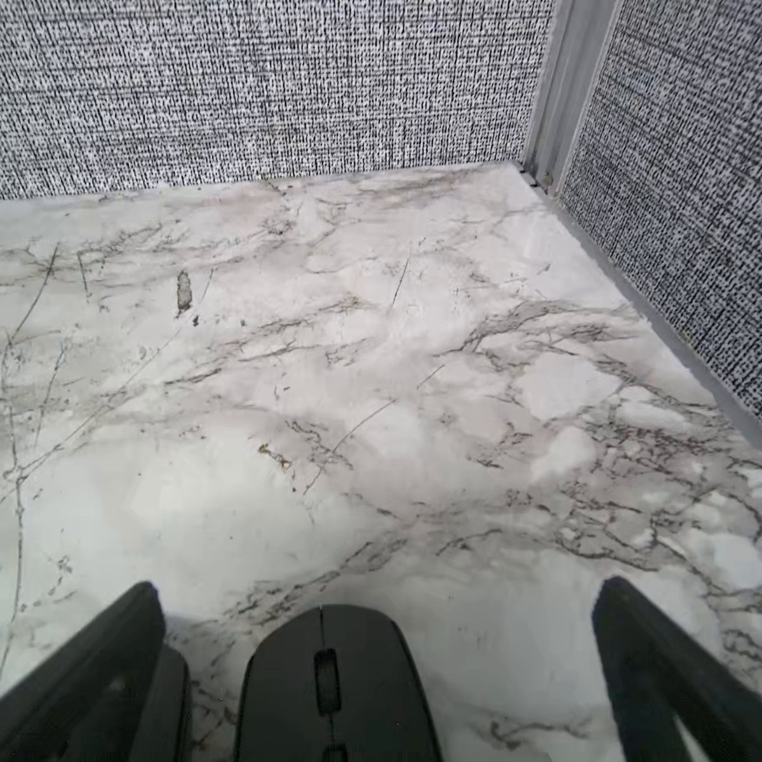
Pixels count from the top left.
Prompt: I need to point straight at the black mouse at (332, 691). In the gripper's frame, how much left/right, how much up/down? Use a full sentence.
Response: Aligning the claw with the black mouse at (332, 691) in the tool frame takes 12 mm to the left and 52 mm down.

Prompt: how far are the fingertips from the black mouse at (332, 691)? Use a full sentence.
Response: The gap from the gripper tips to the black mouse at (332, 691) is around 55 mm.

